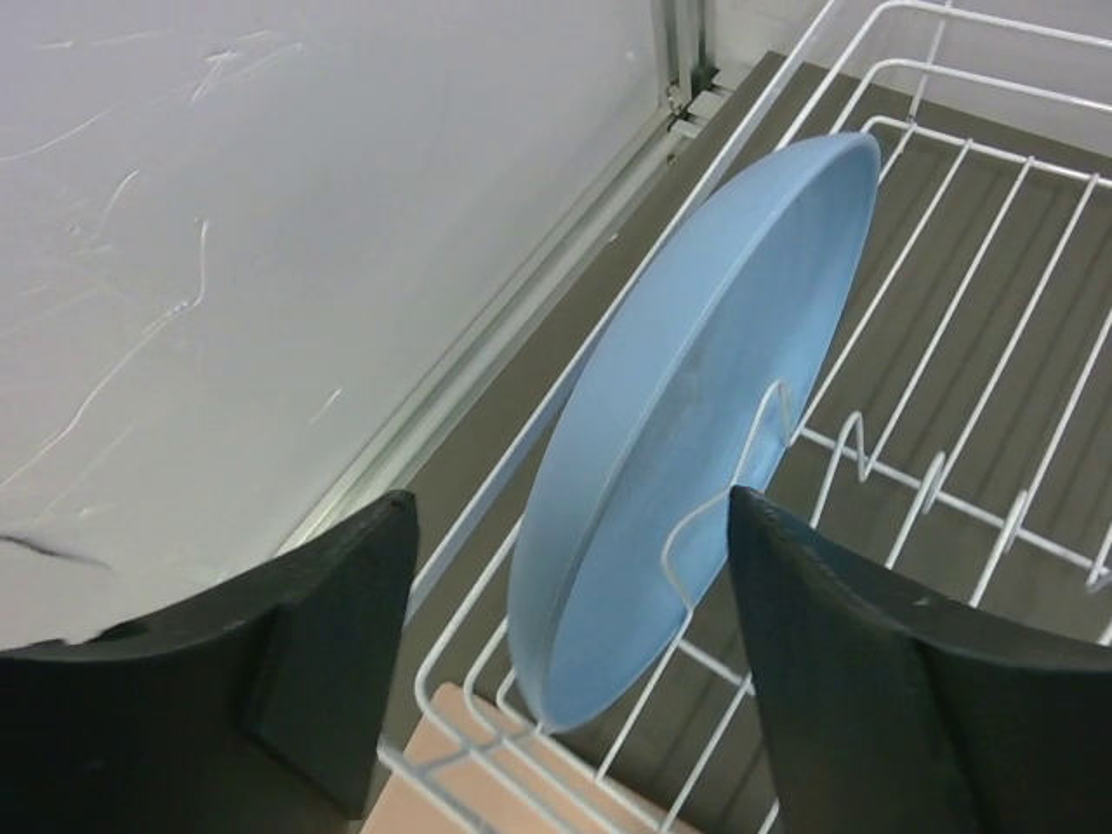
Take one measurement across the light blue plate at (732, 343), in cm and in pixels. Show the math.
True size: about 16.1 cm
Edges: (522, 691), (839, 134)
Apparent size = sqrt((839 - 522)^2 + (691 - 134)^2) = 641 px
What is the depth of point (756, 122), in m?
0.406
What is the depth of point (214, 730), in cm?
6.8
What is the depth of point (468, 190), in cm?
38.8
